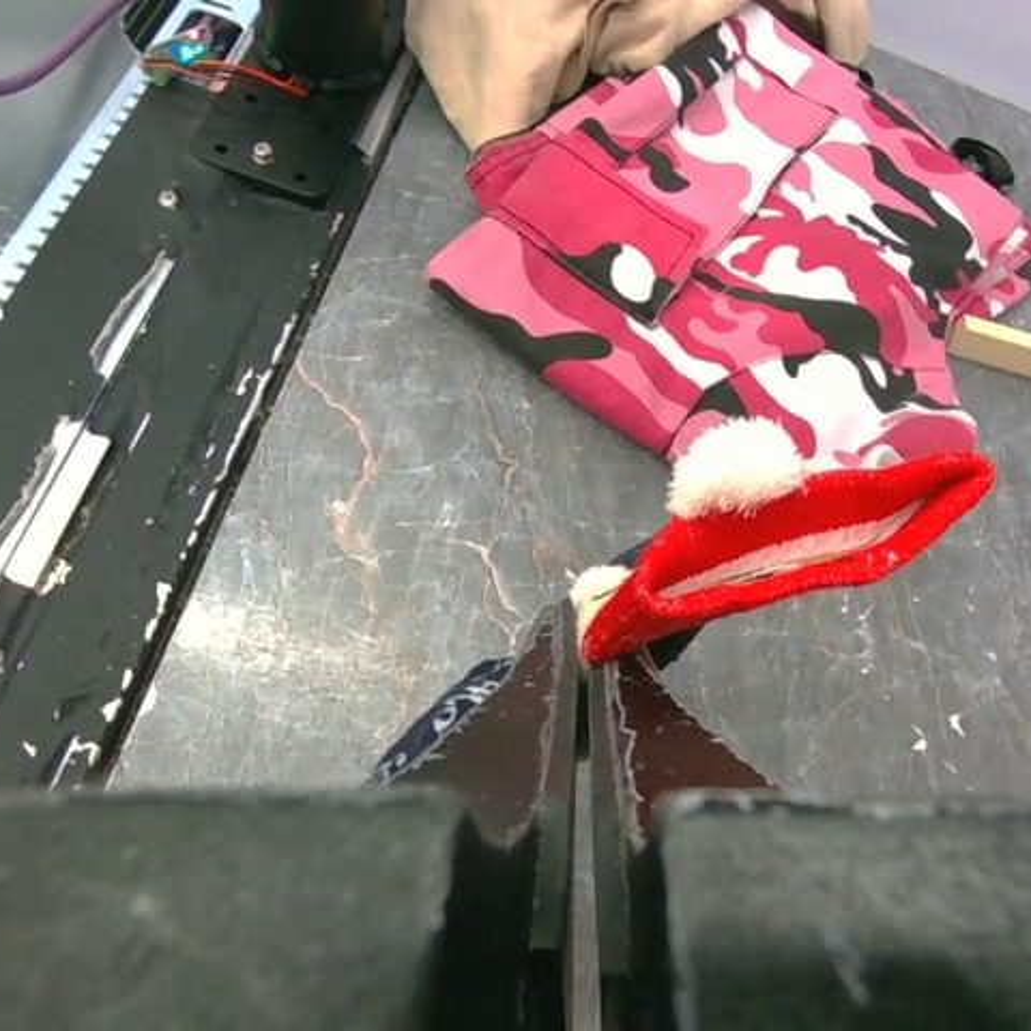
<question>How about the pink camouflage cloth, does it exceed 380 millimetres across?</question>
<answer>No</answer>
